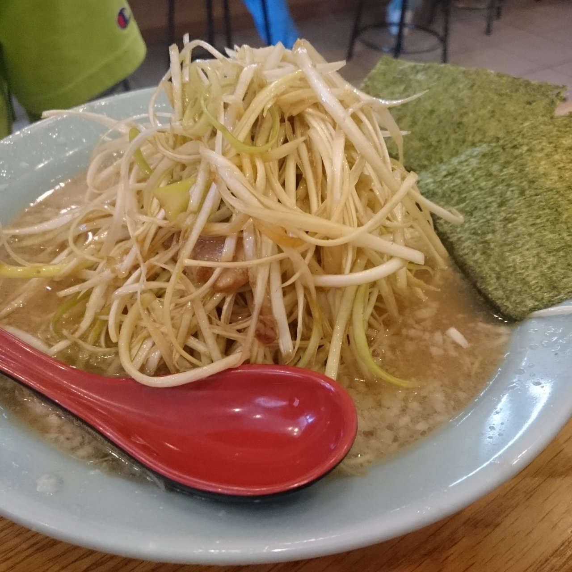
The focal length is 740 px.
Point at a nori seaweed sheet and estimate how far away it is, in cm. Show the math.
Location: (456, 106)
Opposite edges: (362, 87), (554, 108)
Size in pixels = √((554 - 362)² + (108 - 87)²) = 193 px
Physical size ≈ 8.8 cm
Depth = focal length × physical size / size in pixels = 740 × 8.8 / 193 = 33.7 cm
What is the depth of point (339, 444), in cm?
21.5
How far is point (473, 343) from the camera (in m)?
0.260
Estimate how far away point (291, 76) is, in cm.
25.5
